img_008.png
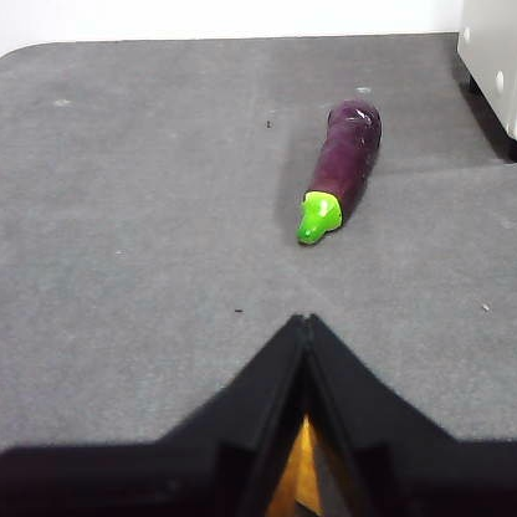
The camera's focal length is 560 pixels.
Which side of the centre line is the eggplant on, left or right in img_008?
right
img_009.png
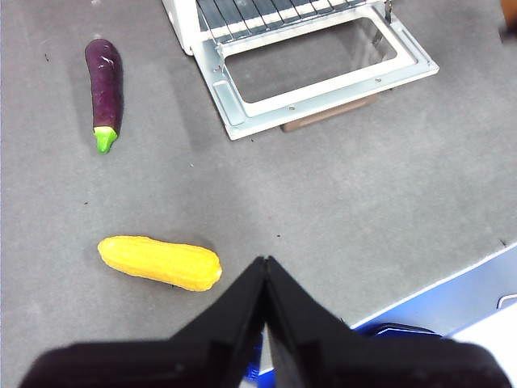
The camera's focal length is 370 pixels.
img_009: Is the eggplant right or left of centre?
left
